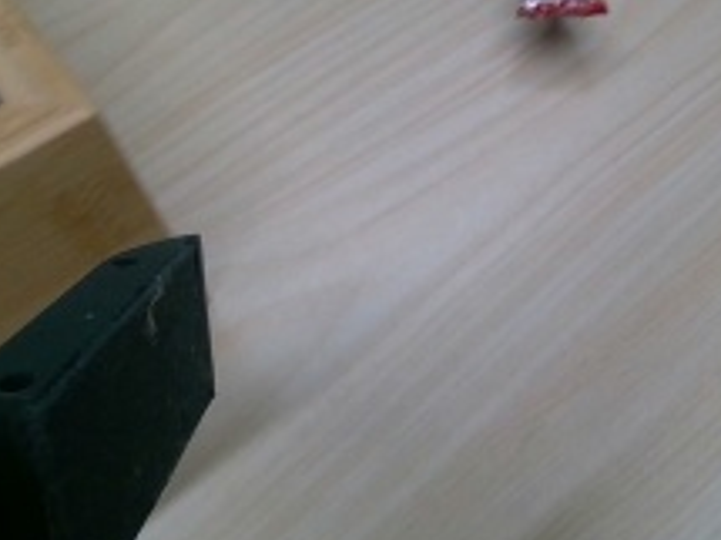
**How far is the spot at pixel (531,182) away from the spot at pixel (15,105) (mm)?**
130 millimetres

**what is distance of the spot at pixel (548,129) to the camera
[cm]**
21.2 centimetres

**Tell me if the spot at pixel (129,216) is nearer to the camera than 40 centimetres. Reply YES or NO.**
YES

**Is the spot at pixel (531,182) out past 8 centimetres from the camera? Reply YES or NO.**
YES

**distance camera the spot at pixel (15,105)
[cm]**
13.2 centimetres

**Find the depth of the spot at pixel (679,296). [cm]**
18.2 centimetres

